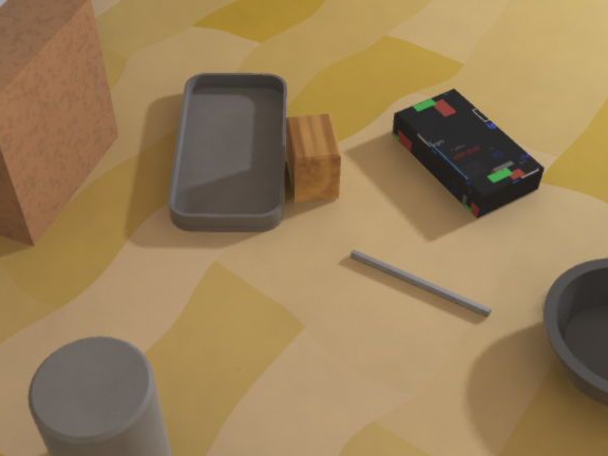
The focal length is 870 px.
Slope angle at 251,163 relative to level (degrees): 0
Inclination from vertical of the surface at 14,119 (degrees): 0
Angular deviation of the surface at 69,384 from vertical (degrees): 90
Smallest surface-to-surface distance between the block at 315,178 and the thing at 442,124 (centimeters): 3.3
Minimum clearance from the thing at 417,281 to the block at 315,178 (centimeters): 3.2
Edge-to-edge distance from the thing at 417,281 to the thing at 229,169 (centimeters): 3.5
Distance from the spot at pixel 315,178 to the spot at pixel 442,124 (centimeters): 6.8
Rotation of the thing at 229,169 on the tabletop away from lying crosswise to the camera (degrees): 90
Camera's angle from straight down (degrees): 42
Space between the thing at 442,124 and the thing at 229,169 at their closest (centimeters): 5.0
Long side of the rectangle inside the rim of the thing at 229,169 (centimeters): 9.3
